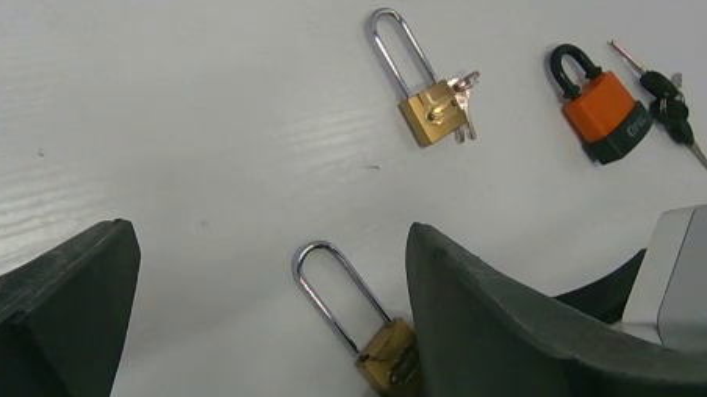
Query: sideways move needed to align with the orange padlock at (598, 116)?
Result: Right 183 millimeters.
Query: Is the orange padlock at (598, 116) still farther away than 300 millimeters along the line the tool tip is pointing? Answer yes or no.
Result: No.
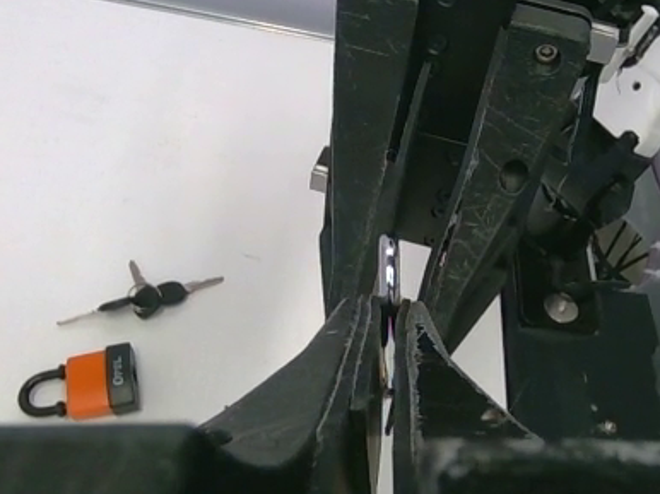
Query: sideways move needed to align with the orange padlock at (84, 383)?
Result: Left 211 millimeters.
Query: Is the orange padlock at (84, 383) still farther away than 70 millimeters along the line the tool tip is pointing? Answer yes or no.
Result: Yes.
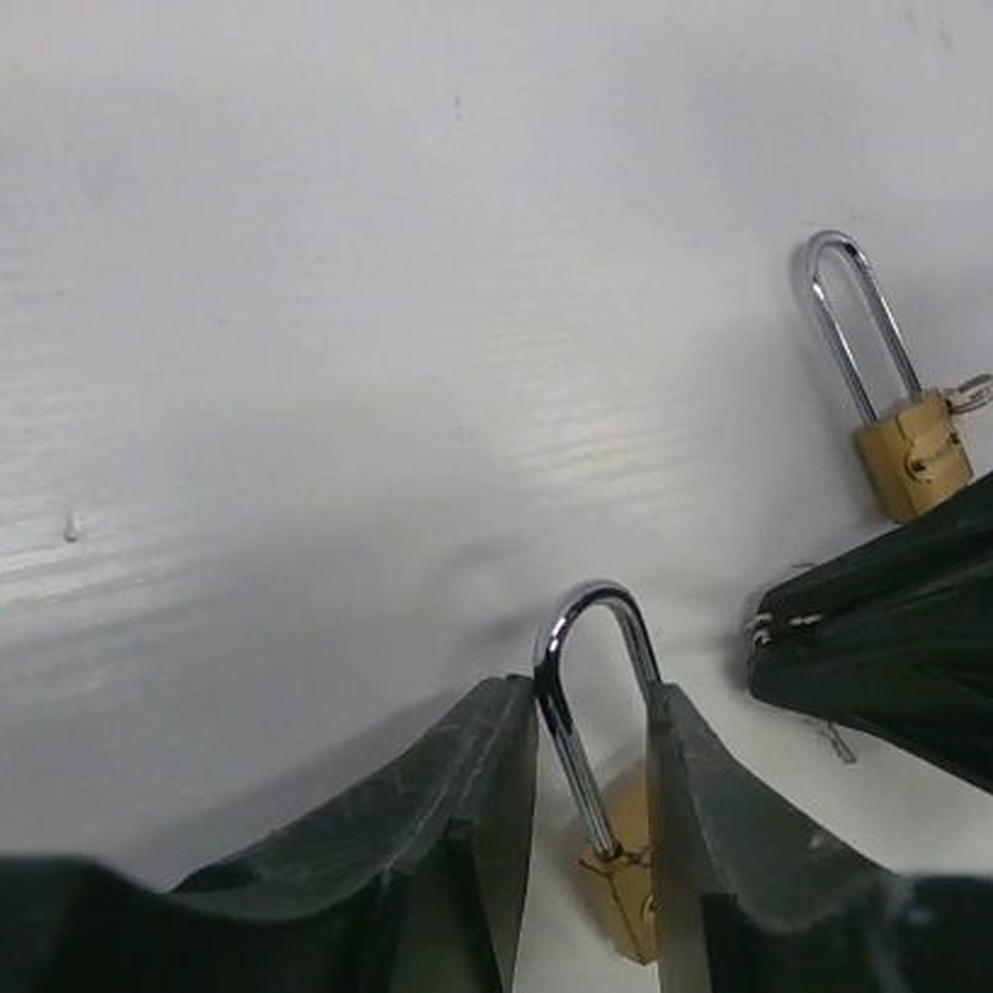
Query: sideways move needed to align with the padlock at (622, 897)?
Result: Right 6 millimeters.
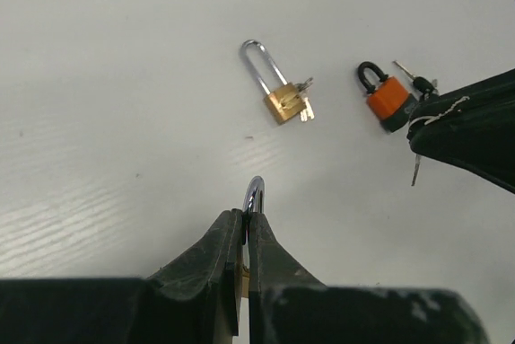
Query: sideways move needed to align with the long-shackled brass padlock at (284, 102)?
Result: Right 25 millimeters.
